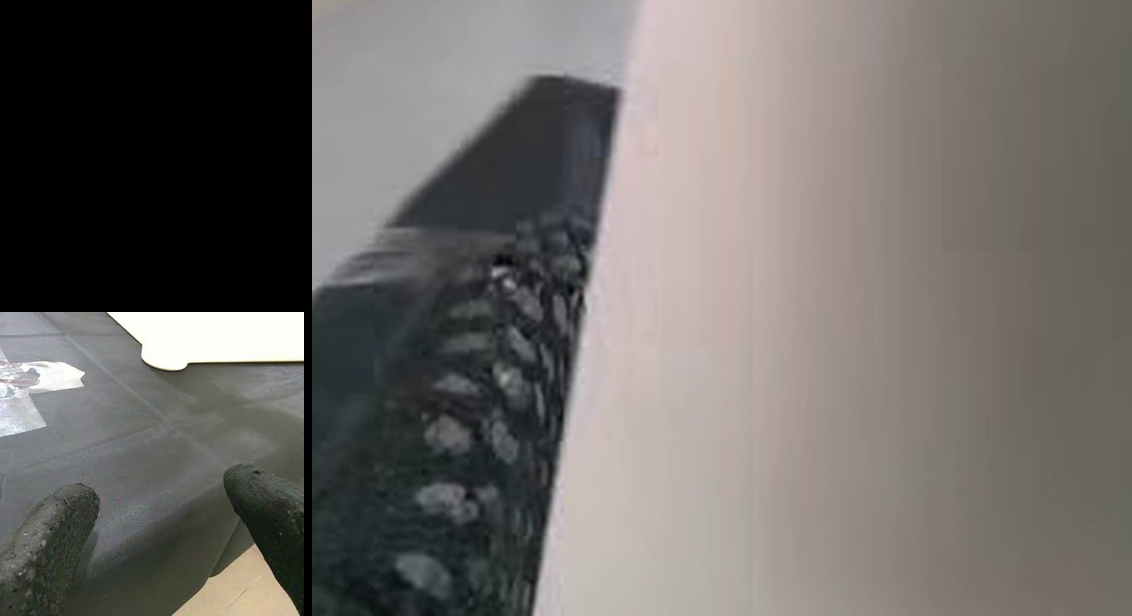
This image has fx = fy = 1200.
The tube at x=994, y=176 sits 4.5 centimeters from the camera.
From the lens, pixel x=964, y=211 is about 4.6 centimeters away.
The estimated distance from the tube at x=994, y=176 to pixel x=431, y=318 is 4.4 centimeters.
